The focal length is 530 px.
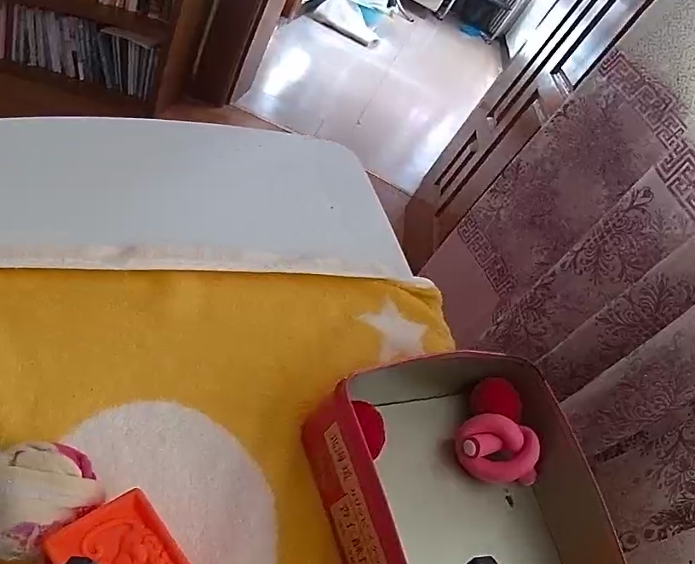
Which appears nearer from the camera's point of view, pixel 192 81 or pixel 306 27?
pixel 192 81

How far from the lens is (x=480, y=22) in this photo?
4.355 meters

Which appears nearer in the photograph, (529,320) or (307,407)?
(307,407)

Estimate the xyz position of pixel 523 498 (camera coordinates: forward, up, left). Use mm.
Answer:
(358, -155, -138)

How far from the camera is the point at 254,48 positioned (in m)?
1.714

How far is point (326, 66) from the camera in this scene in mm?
2515

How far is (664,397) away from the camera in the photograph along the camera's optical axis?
0.359 meters

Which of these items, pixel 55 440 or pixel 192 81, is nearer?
pixel 55 440

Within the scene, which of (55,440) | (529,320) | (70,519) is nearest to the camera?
(70,519)

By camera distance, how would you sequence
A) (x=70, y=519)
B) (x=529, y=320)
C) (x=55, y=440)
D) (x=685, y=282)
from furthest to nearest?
(x=529, y=320), (x=685, y=282), (x=55, y=440), (x=70, y=519)

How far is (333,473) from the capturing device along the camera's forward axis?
28.3cm

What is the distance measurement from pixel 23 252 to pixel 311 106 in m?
1.990

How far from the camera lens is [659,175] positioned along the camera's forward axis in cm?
47.2

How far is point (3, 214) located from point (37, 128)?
0.432 ft

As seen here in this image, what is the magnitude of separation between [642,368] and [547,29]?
1233 mm

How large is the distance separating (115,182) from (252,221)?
4.83 inches

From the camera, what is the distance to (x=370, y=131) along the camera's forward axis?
7.358 ft

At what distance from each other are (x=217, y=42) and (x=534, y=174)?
124.7cm

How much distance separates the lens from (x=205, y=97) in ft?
5.840

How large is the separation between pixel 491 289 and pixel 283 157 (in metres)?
0.515

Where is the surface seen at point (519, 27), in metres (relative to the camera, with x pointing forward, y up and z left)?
(4.228, 2.400, -1.584)

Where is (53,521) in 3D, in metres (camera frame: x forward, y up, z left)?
(0.183, -0.099, 0.128)

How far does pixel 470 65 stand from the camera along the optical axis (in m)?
3.607
